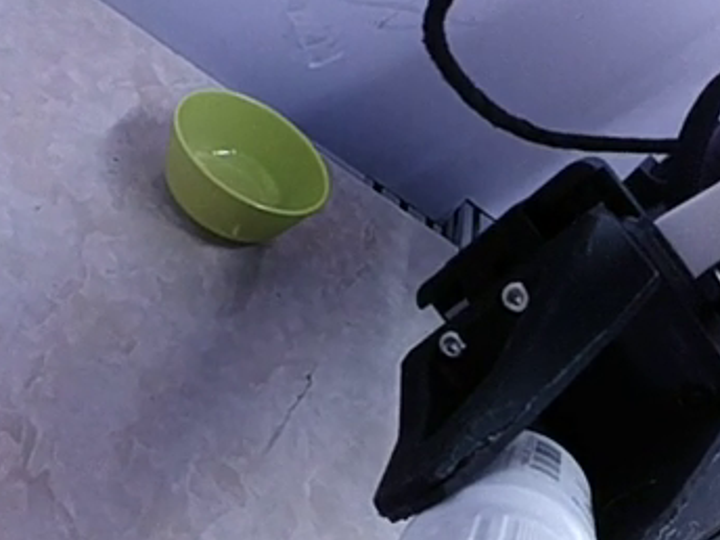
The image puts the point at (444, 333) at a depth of 6.8 inches.
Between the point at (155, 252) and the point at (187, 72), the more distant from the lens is the point at (187, 72).
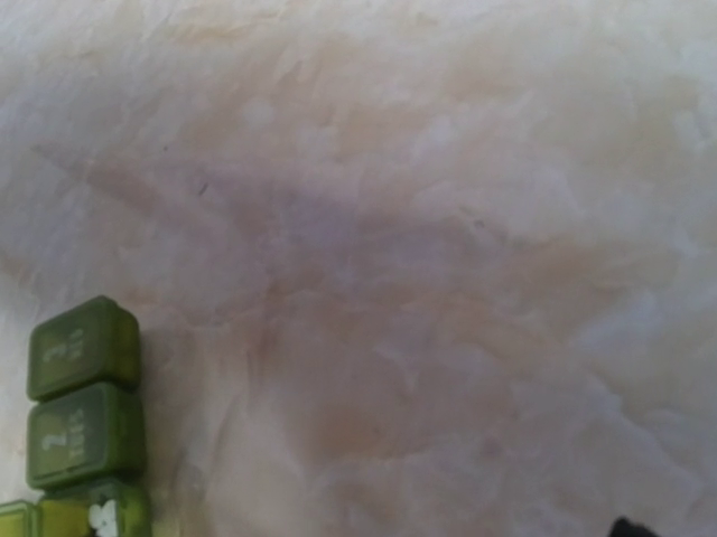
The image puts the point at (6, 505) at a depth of 6.6 inches.
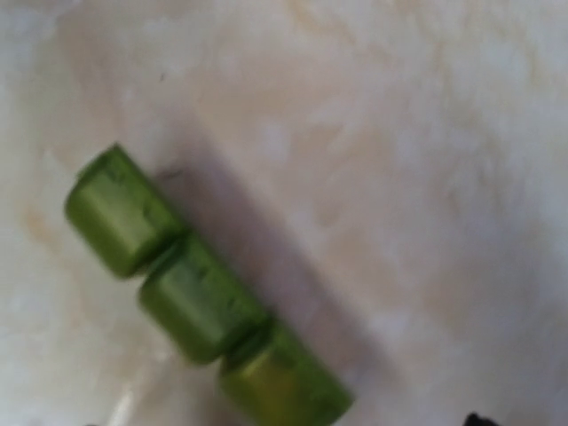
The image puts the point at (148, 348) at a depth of 5.3 inches.
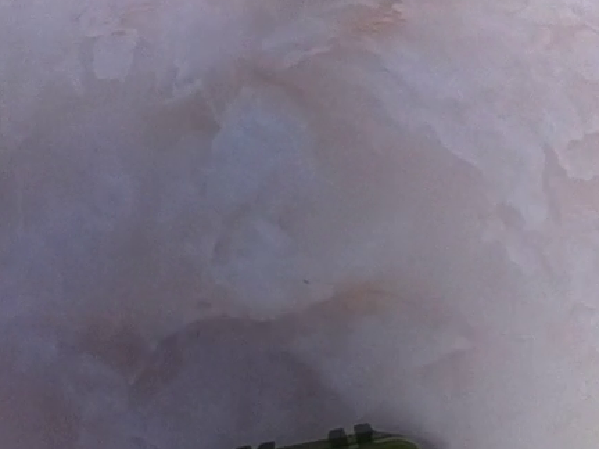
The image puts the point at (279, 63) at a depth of 4.7 inches.
